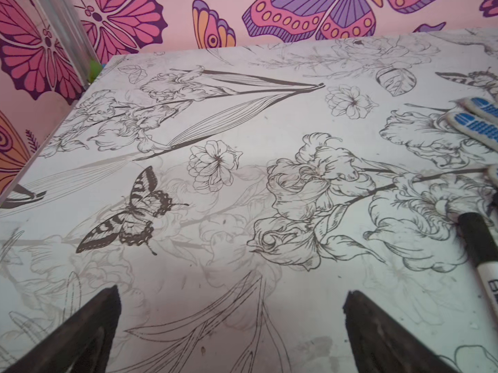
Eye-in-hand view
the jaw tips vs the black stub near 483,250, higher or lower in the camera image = lower
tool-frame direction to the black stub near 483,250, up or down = down
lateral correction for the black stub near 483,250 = right
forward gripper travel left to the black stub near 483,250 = 5 centimeters
